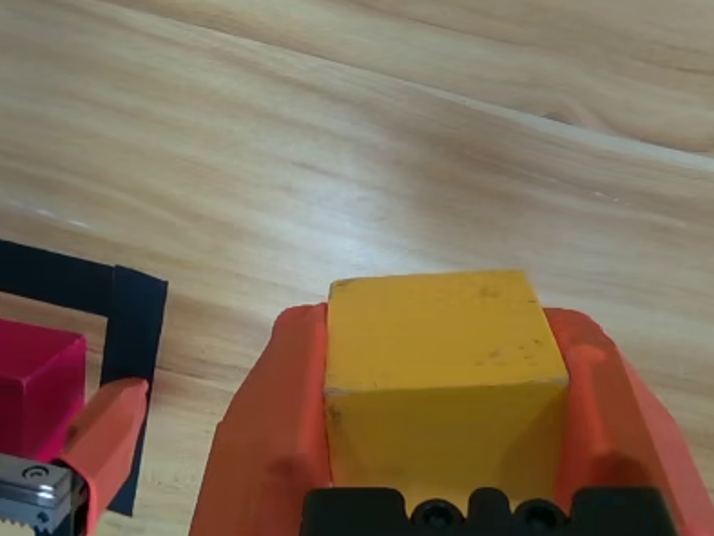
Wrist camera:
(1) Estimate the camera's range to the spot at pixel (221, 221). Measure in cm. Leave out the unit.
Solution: 25.1
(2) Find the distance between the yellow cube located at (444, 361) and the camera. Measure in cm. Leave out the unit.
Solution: 11.5
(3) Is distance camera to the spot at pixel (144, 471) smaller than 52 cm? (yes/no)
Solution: Yes
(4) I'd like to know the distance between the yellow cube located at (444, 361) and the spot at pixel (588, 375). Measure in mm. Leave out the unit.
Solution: 24
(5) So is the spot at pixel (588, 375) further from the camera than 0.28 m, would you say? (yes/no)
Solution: No
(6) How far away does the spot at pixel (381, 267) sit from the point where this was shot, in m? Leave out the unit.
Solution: 0.248
